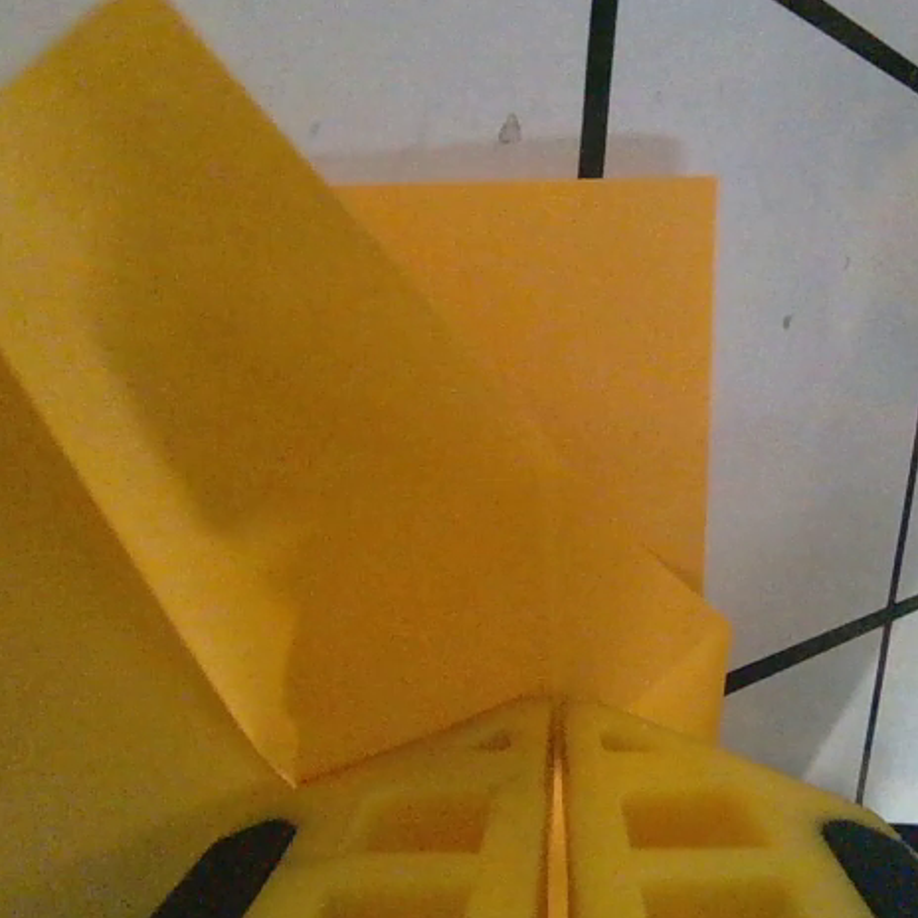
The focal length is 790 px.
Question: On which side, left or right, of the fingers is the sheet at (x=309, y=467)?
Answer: Left for the sheet at (x=309, y=467).

